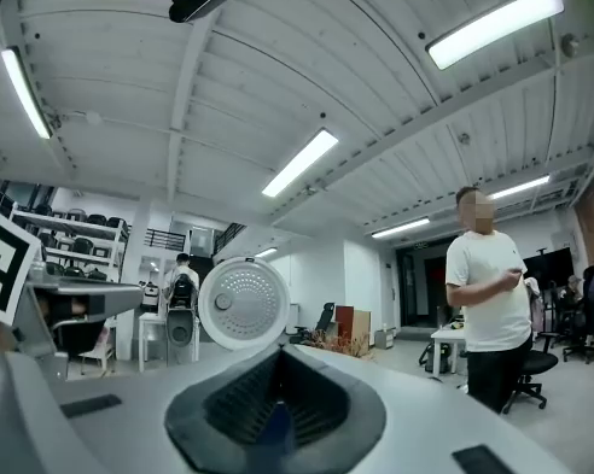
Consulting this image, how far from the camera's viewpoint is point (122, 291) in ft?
0.44

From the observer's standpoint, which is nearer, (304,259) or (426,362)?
(426,362)

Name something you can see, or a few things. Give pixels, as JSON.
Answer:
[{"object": "white shirt", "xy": [493, 303]}]

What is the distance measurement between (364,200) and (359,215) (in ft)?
1.87

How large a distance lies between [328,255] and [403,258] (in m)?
2.63

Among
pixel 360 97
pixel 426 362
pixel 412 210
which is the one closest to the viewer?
pixel 360 97

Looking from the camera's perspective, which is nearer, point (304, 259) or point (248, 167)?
point (248, 167)

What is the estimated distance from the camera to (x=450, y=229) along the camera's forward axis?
3516 mm

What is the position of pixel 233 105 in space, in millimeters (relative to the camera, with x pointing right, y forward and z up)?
(-603, 1566, 1326)

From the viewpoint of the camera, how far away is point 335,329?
3099 millimetres

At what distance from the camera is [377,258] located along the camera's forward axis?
438.4 centimetres

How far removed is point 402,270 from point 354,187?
336.5 cm

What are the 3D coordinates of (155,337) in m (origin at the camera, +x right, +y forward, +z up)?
(-2.205, 2.093, -1.522)

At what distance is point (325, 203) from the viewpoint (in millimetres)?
3352

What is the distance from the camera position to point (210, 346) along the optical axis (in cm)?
267.2

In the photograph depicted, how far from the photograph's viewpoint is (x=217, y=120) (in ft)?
5.58

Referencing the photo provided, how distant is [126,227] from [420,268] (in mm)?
6847

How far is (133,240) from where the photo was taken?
7.523 feet
